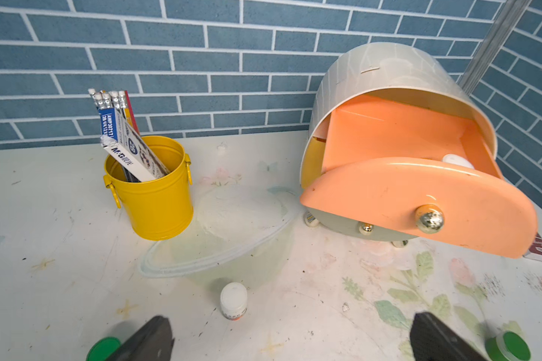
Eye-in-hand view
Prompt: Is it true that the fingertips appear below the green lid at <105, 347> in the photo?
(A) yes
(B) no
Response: B

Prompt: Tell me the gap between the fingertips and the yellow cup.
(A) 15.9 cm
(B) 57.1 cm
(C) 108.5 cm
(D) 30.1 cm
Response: D

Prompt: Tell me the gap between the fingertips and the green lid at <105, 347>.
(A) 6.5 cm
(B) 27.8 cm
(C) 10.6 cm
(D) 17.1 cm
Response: B

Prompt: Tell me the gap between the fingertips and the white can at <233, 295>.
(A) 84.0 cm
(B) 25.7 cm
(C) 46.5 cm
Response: B

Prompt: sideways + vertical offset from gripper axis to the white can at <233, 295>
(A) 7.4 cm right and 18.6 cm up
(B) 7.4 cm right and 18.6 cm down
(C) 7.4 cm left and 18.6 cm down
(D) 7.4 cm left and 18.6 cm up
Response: C

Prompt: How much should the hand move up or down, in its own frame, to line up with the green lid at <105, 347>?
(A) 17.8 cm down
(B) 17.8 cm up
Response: A

